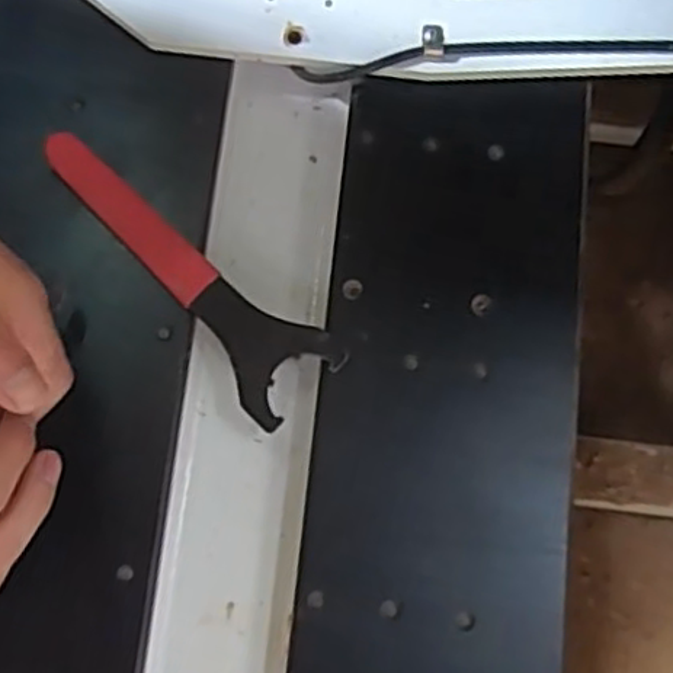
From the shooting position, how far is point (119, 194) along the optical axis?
49.9 cm

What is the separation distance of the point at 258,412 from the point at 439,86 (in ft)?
0.744

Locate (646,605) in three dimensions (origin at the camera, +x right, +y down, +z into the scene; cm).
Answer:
(46.6, 40.9, 141.6)

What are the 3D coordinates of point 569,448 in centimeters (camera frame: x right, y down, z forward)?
(12.5, 6.0, 49.8)

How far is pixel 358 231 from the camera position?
517 millimetres

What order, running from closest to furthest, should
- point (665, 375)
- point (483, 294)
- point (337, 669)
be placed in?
point (337, 669)
point (483, 294)
point (665, 375)

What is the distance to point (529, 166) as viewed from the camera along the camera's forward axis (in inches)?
21.06

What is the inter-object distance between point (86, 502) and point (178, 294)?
0.410 feet

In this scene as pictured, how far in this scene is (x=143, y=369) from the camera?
1.613 feet

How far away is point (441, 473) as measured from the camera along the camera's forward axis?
0.491 metres

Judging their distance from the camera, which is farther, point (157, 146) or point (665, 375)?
point (665, 375)

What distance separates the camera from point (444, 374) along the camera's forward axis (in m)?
0.504

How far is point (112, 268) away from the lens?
0.498 m

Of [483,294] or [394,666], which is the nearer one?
[394,666]

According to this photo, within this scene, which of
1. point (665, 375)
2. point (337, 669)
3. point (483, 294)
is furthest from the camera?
point (665, 375)

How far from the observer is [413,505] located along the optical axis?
19.08 inches

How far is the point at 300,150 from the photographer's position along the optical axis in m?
0.554

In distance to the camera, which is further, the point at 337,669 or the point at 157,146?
the point at 157,146

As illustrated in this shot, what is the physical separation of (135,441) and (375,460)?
0.132m

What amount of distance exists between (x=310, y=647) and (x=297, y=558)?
49 millimetres

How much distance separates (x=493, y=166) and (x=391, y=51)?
92 mm

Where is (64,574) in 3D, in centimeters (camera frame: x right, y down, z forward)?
(-14.6, 12.8, 46.5)
